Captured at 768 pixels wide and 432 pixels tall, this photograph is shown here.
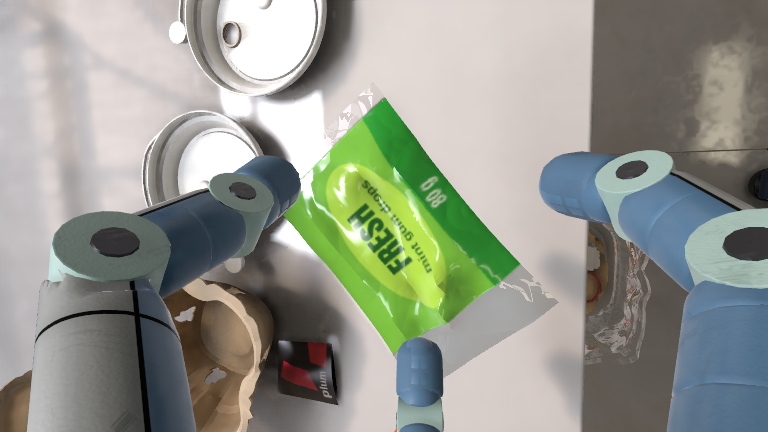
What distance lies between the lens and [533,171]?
0.683 feet

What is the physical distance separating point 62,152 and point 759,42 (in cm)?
118.6

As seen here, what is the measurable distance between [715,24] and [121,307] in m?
1.15

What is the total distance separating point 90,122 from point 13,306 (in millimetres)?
197

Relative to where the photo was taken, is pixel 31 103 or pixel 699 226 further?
pixel 31 103

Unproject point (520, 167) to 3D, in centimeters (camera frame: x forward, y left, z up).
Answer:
(21.0, -7.2, 2.6)

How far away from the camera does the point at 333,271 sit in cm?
25.1

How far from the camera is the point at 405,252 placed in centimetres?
23.0

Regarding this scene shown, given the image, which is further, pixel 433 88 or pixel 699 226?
pixel 433 88

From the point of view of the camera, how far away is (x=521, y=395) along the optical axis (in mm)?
225

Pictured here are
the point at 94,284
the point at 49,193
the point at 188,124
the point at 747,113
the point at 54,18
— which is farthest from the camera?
the point at 747,113

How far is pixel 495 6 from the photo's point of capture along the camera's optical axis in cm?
20.4

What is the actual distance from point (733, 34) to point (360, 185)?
102.1 cm

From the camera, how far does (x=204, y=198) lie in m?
0.09

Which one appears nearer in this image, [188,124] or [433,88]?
[433,88]

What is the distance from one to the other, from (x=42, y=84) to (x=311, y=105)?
23.6 cm

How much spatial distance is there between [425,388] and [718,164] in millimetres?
1029

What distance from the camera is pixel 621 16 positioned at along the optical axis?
0.88 metres

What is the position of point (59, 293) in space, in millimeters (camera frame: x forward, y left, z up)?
(61, 50, -12)

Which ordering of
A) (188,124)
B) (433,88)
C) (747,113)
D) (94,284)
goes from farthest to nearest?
1. (747,113)
2. (188,124)
3. (433,88)
4. (94,284)

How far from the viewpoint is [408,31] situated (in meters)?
0.22

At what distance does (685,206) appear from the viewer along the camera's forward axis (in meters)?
0.07

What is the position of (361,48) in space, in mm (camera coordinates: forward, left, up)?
(228, 13, 96)
